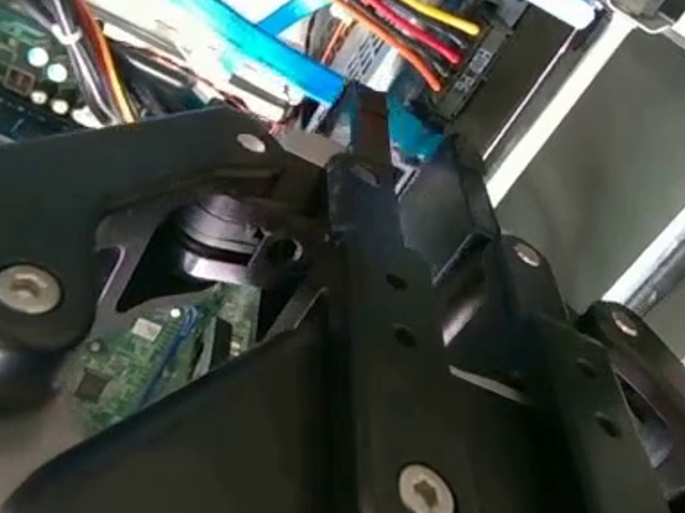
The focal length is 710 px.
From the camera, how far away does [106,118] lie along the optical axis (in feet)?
0.884

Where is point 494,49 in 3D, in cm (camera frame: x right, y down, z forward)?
(3.4, -4.7, 15.6)

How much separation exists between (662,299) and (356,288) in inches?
4.66

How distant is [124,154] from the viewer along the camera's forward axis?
9.3 centimetres

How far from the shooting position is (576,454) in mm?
78

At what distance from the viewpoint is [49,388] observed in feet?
0.228

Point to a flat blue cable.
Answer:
(202, 8)

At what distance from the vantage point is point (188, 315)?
37.1 centimetres

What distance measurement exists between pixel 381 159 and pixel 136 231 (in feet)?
0.155

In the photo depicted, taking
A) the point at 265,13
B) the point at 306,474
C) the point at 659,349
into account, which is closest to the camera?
the point at 306,474

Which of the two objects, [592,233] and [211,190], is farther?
[592,233]

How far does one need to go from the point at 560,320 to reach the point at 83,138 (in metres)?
0.074

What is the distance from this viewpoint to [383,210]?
10.7 centimetres

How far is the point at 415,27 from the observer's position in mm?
153

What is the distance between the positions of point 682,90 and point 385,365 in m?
0.173

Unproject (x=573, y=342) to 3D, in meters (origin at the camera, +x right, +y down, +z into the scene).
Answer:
(0.031, 0.012, 0.097)

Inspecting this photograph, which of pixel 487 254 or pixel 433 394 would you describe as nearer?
pixel 433 394

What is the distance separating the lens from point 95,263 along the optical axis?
0.077 meters
